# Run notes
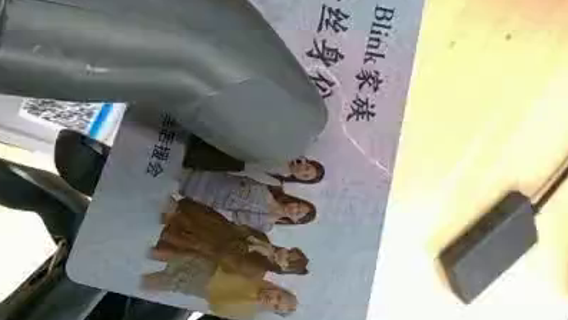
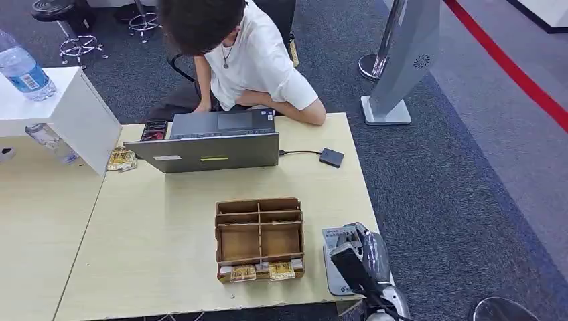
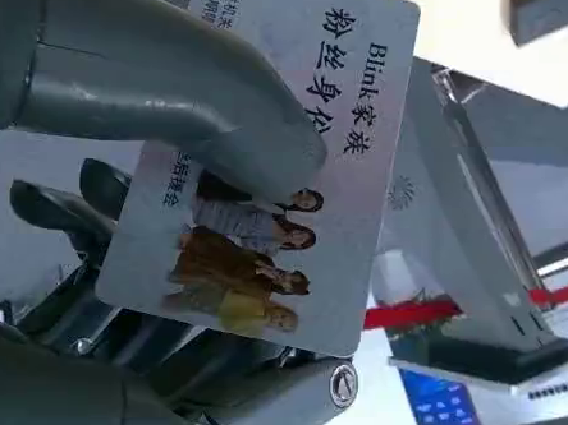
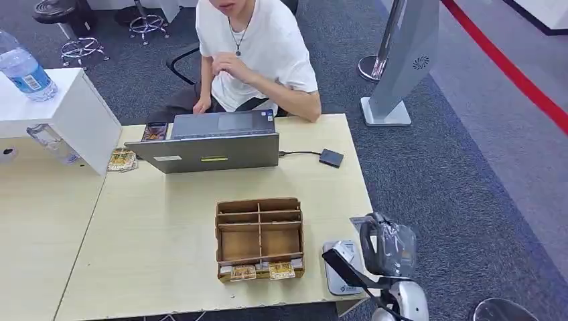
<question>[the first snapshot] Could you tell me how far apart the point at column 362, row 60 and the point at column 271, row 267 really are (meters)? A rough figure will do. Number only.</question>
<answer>0.05</answer>
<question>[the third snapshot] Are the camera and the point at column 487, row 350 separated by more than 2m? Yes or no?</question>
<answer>no</answer>
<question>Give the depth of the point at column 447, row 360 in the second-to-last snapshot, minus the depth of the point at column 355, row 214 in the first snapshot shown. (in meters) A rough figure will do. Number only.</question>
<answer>1.25</answer>
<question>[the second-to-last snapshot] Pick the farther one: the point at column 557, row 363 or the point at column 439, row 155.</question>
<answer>point at column 439, row 155</answer>
